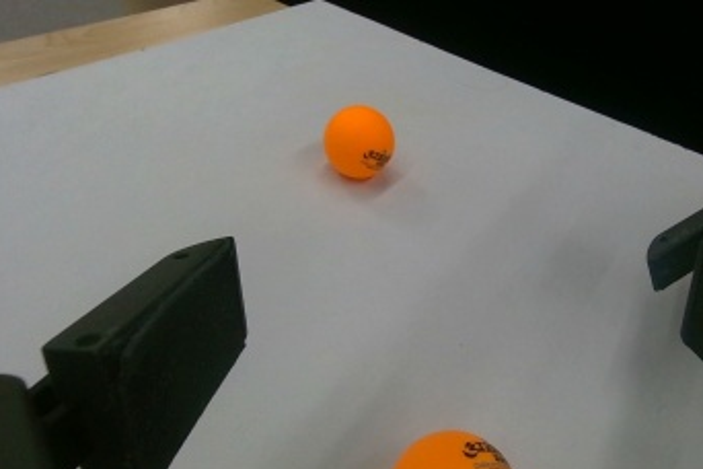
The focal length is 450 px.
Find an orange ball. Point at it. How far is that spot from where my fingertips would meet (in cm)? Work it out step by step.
Where the fingertips would meet: at (455, 254), depth ≈ 11.2 cm
Orange ball: at (449, 463), depth ≈ 12.1 cm
Forward = object depth − fingertip depth = 12.1 − 11.2 = 0.9 cm
Right of the fingertips ≈ -0.1 cm
Down from the fingertips ≈ 5.7 cm
Total distance = √(forward² + right² + down²) = √(0.9² + (-0.1)² + 5.7²) = 5.8 cm
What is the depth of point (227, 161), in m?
0.25
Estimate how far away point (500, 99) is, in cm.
36.0
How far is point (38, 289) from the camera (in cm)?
17.8
